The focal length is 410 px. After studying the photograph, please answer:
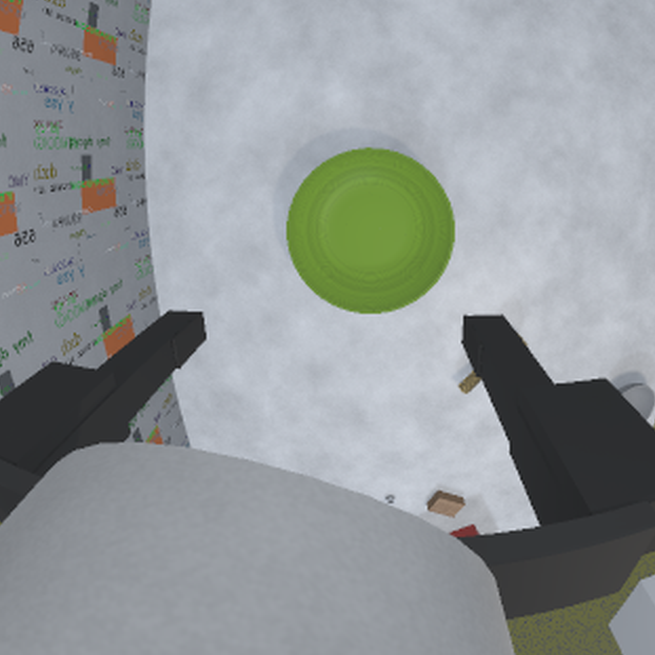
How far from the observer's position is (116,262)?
626 millimetres

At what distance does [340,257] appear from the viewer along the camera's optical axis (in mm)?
412

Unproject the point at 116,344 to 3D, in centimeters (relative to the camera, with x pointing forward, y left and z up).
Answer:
(63.7, 35.0, -4.3)

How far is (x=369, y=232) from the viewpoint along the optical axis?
399mm

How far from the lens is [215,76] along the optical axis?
35.4 cm

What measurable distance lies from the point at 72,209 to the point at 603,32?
70.9cm

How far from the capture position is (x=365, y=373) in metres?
0.466

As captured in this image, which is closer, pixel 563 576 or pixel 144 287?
pixel 563 576

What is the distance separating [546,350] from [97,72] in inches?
28.85

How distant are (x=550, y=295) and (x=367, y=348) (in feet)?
0.697

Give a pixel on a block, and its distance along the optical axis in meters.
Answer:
[445, 504], 0.524 meters

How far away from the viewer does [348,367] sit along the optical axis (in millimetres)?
465

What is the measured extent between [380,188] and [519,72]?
189 mm

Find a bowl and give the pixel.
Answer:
(371, 230)

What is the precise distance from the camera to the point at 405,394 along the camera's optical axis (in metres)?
0.473

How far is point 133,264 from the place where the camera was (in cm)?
68.0

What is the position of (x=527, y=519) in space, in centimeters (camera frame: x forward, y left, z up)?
(55.6, -29.2, -31.8)
